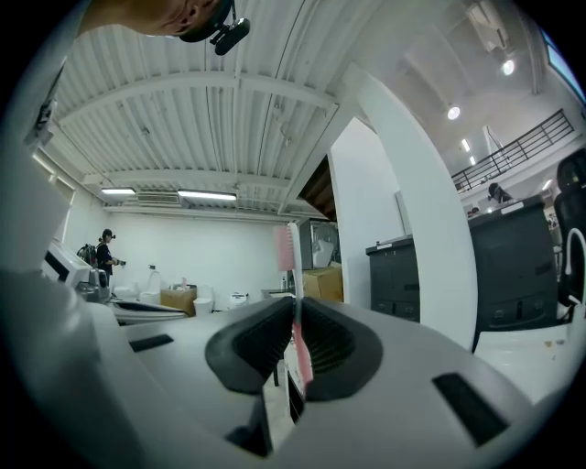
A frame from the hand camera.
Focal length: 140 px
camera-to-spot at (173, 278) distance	9.1 feet
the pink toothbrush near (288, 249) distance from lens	0.3 feet
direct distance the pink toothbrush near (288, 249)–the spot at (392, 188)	8.0 feet
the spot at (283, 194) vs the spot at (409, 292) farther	the spot at (283, 194)
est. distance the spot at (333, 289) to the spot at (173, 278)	12.8 feet
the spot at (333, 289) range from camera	4.2 feet
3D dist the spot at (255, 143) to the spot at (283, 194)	4.5 feet
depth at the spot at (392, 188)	6.2 feet
